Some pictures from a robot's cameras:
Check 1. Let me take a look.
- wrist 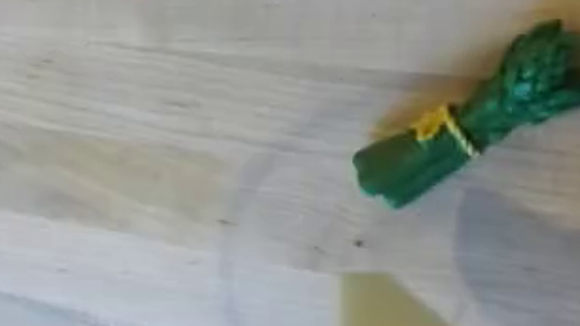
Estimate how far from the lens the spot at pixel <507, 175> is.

27.5 centimetres

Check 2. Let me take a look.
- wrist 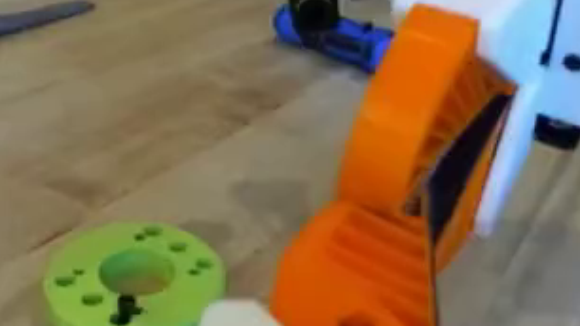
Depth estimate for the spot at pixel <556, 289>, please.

43.1 centimetres

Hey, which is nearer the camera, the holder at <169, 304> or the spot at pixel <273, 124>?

the holder at <169, 304>

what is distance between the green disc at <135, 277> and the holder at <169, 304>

3.8 centimetres

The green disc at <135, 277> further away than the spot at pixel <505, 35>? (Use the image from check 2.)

yes

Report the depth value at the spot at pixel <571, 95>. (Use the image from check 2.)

24.1 centimetres

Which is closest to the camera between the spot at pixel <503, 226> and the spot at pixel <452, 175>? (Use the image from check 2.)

the spot at pixel <452, 175>

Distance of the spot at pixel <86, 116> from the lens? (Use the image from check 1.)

37.3 centimetres

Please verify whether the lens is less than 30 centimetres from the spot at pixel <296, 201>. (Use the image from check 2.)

no

